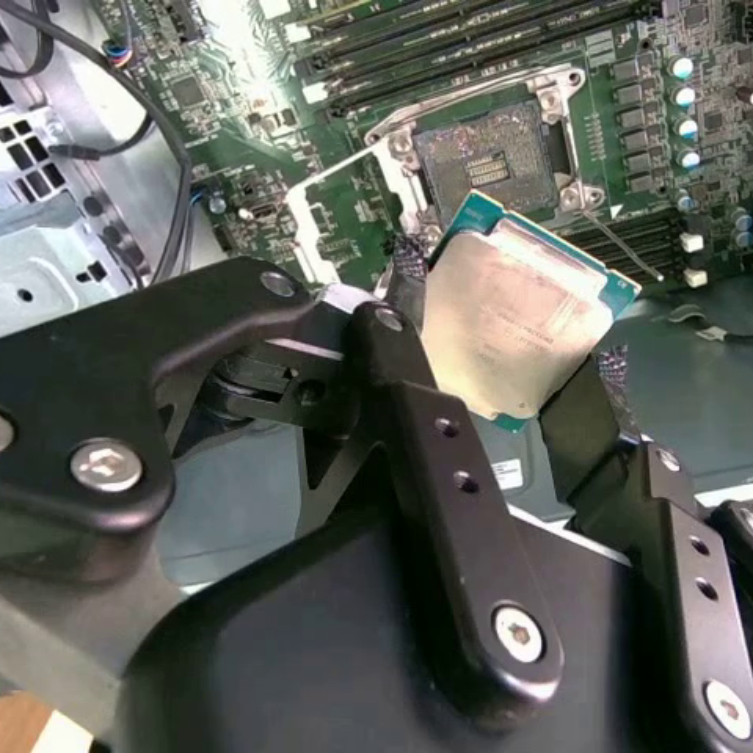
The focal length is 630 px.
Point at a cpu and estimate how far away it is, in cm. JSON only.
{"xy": [520, 322], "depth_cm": 14.3}
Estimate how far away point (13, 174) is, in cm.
28.0
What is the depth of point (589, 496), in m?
0.128
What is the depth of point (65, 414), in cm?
6.4
